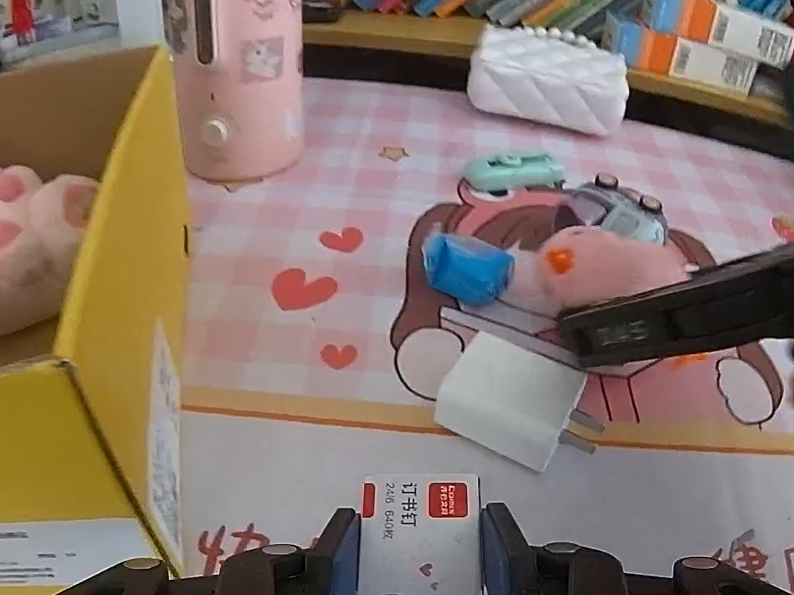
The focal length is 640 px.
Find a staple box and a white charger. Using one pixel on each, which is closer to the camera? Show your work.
Staple box: pixel (420, 581), depth ≈ 12.7 cm
White charger: pixel (509, 395), depth ≈ 24.9 cm
Comparison: 12.7 < 24.9
Answer: staple box
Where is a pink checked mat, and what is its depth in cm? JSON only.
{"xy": [722, 191], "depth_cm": 44.5}
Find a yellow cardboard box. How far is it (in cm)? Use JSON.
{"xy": [0, 454], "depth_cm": 13.1}
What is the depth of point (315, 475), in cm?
24.3
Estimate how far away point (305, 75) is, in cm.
53.4
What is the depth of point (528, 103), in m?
0.45
